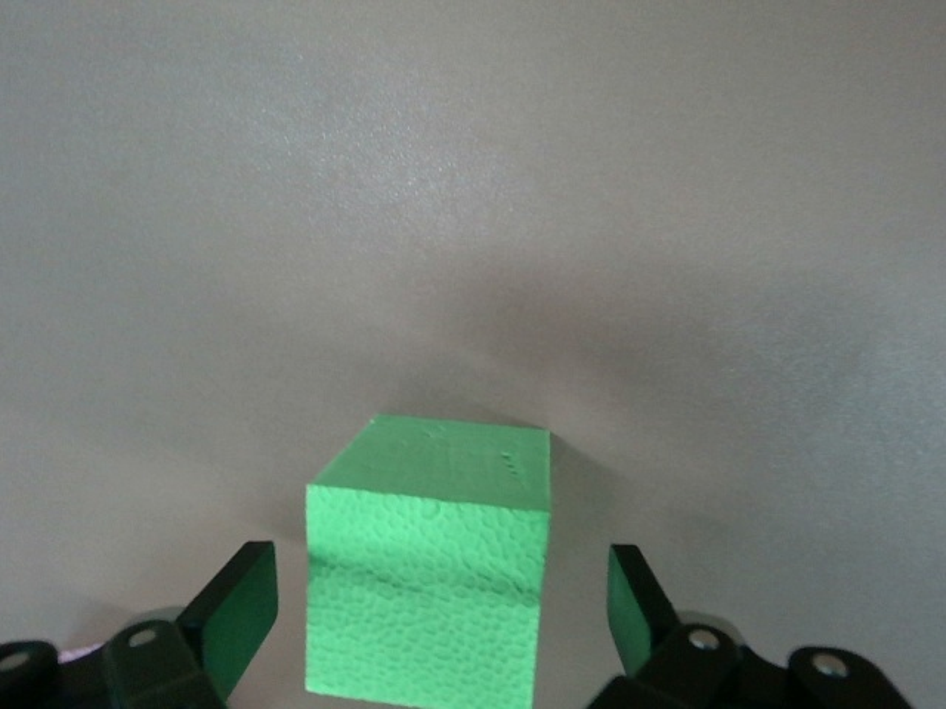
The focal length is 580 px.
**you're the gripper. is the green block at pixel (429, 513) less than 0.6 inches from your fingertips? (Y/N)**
N

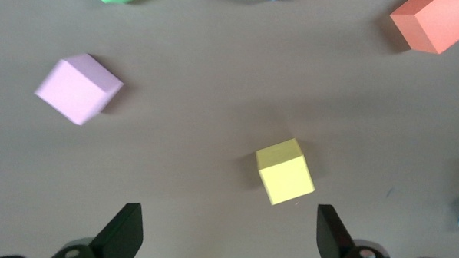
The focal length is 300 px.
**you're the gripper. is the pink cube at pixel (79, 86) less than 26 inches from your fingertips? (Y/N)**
Y

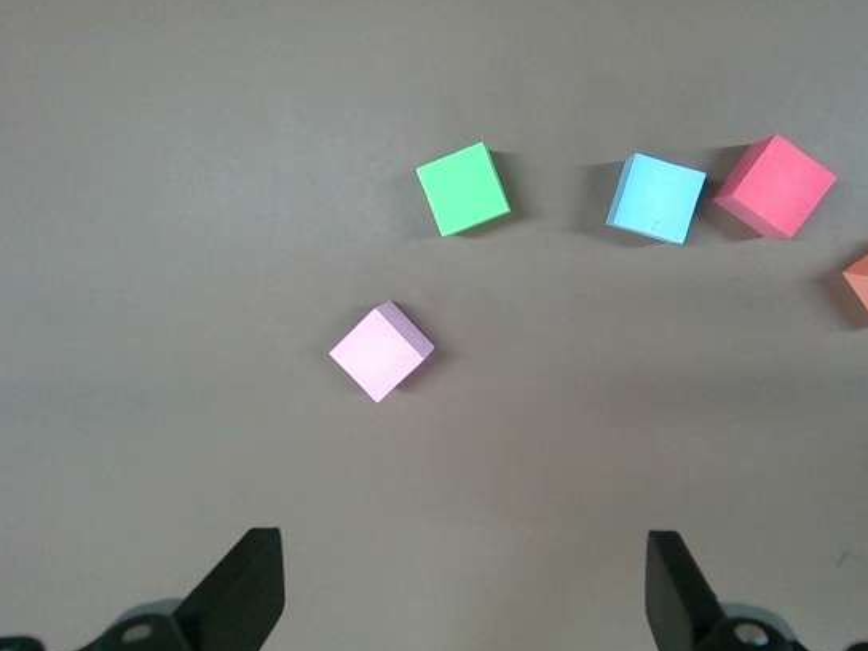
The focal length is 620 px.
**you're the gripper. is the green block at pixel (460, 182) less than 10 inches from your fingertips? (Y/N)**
N

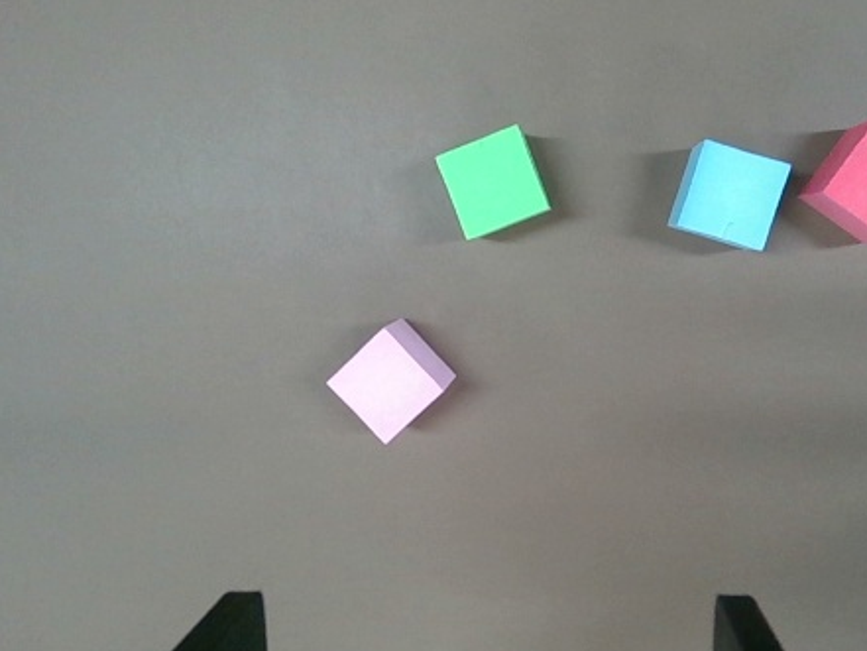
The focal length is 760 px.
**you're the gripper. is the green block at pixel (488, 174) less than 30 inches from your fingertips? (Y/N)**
Y

